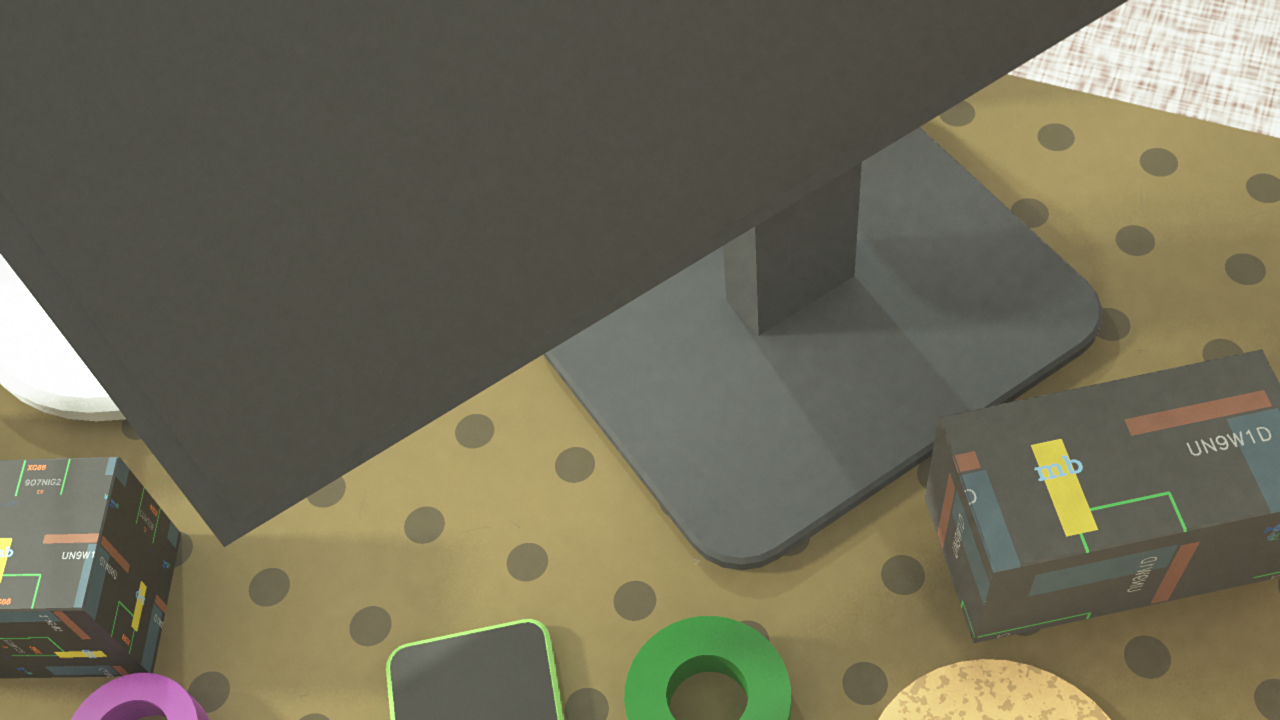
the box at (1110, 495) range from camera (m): 0.542
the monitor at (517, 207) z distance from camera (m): 0.482
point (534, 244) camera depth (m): 0.501
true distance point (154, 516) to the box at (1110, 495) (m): 0.387
